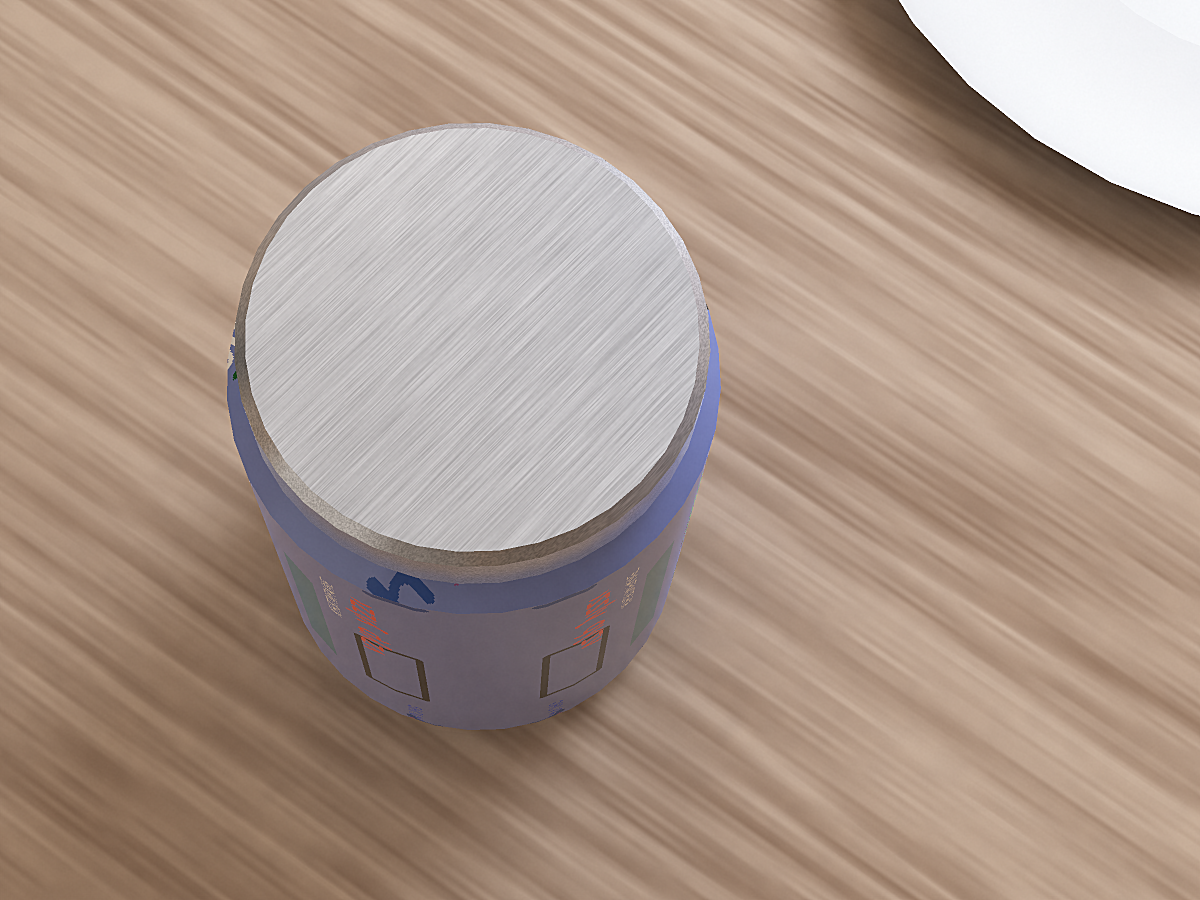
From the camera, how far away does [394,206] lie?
0.36 m

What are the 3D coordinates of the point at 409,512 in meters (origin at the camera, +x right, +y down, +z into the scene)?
(-0.031, 0.010, 0.348)

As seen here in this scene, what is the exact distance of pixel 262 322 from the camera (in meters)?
0.36

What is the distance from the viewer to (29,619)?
474 millimetres

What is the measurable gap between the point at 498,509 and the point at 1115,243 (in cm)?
22.4

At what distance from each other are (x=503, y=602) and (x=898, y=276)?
182 millimetres

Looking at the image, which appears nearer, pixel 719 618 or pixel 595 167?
pixel 595 167

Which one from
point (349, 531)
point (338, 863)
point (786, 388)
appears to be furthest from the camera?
point (786, 388)

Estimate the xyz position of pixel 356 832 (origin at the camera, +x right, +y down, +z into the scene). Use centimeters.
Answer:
(-5.3, 8.3, 46.2)

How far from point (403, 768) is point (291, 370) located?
0.458 feet

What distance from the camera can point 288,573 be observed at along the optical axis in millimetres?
417

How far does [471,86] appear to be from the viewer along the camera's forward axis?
1.702ft

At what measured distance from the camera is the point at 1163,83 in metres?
0.52

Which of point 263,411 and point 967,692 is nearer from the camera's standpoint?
point 263,411

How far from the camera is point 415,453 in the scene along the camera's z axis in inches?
13.82

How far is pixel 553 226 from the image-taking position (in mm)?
365

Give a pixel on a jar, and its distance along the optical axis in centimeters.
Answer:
[475, 417], 35.3 centimeters

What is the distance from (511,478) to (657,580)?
2.76 inches
